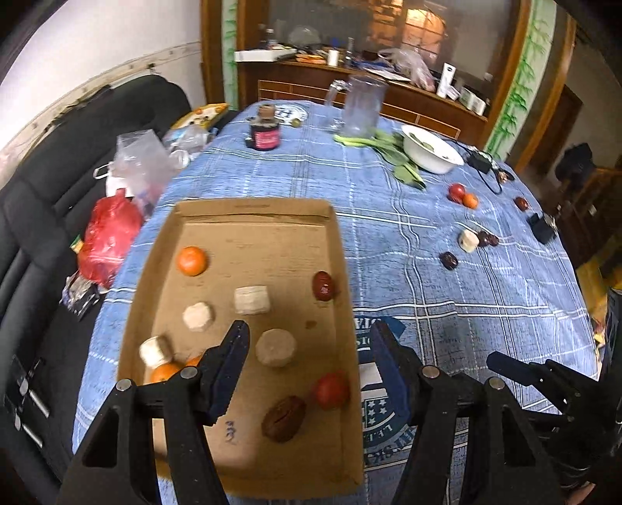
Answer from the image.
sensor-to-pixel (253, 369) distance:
7.7 inches.
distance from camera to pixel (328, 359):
8.2 inches.
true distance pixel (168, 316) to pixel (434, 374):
9.4 inches.
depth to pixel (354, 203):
13.2 inches.
